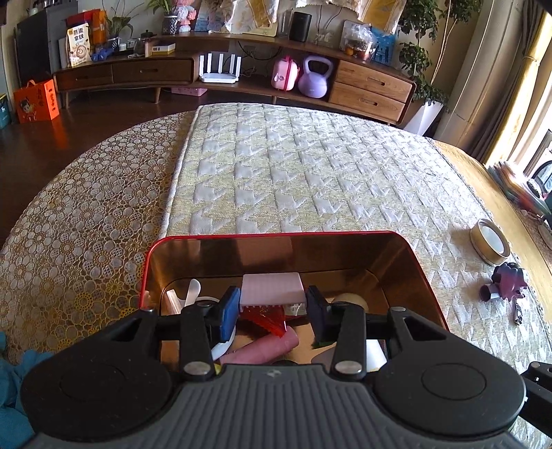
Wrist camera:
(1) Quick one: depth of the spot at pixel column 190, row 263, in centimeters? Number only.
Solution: 16.7
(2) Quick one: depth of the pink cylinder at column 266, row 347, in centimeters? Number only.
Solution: 15.0
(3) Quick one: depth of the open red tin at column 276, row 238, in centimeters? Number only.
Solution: 16.3
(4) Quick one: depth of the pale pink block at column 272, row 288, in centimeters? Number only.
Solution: 14.7
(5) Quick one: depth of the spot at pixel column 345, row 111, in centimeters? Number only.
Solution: 146.1
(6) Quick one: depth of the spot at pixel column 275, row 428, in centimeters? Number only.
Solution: 4.1
